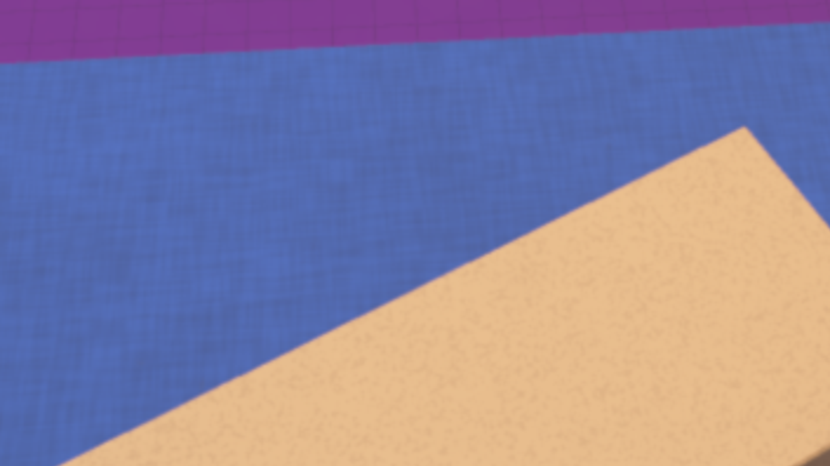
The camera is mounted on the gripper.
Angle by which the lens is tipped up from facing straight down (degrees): 33
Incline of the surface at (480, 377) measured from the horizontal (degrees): 0
